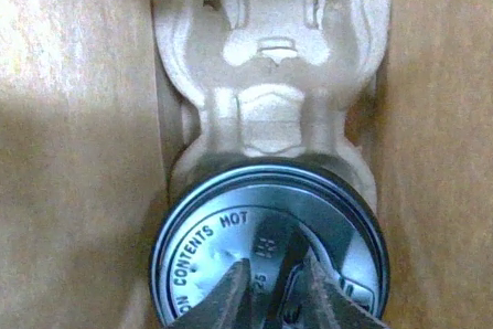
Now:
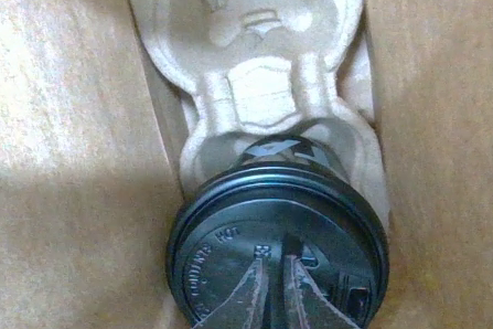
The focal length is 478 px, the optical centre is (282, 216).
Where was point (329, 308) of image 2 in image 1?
on the gripper
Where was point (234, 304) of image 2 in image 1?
on the gripper
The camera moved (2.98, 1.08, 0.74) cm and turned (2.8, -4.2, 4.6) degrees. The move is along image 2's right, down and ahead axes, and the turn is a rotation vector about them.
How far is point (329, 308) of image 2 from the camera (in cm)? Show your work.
Match in image 1: it moves with the camera, so can't triangulate
Depth ≈ 10.2 cm
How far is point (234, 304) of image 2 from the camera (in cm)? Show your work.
Match in image 1: it moves with the camera, so can't triangulate
Depth ≈ 10.5 cm
